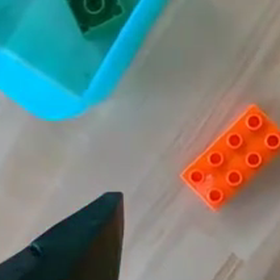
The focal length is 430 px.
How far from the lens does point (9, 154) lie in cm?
31.1

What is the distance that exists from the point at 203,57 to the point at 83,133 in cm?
9.7

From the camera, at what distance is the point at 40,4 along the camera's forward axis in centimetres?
30.0

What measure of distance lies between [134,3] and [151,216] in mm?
144

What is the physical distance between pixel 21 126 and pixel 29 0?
0.088 meters

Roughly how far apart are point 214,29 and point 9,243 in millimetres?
208

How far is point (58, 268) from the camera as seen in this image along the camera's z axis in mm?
67

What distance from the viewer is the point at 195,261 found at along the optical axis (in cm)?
28.6

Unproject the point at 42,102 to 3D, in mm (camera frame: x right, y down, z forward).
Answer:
(-57, -23, 258)

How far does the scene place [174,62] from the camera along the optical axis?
282mm

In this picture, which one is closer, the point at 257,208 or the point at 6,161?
the point at 257,208

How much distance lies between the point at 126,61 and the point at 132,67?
0.036ft

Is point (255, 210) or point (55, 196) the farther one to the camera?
point (55, 196)

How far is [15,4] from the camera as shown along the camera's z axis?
303 millimetres

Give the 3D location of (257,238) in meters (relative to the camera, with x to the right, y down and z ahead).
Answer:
(0.078, 0.065, 0.277)

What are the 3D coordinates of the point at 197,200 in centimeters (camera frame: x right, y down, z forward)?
(3.9, 4.0, 28.3)

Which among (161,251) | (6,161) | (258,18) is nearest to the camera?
(258,18)

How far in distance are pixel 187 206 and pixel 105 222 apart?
0.674 ft

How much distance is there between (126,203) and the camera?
0.964ft

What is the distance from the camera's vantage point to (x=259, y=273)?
0.910 ft

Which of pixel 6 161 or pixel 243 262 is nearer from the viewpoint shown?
pixel 243 262

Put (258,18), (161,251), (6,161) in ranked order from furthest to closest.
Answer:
(6,161) → (161,251) → (258,18)

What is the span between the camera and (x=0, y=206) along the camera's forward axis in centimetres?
31.4
